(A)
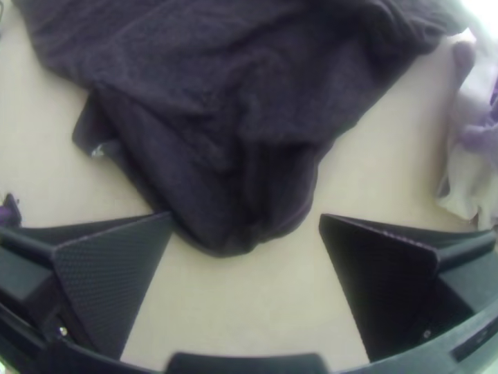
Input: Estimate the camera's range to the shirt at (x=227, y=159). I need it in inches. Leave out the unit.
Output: 6.6
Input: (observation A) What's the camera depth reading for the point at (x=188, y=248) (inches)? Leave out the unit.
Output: 7.2
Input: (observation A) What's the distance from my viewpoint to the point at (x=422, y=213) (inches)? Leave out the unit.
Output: 6.7
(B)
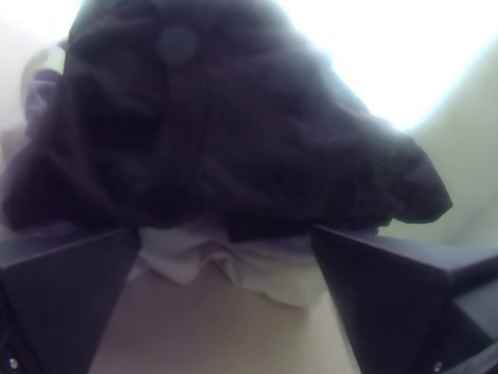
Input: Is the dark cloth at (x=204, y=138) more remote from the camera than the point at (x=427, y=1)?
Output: no
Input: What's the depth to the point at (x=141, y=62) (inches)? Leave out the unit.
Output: 4.5
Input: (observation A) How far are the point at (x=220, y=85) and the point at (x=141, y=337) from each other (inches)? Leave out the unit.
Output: 10.0
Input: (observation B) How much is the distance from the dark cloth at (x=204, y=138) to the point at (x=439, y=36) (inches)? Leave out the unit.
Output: 31.5
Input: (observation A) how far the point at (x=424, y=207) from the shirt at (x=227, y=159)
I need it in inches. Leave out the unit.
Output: 6.9
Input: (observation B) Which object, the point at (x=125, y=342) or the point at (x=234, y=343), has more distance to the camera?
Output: point at (x=234, y=343)
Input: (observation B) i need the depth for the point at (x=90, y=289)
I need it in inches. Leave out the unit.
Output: 2.7
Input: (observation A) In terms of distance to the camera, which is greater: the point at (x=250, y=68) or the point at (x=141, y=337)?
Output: point at (x=141, y=337)
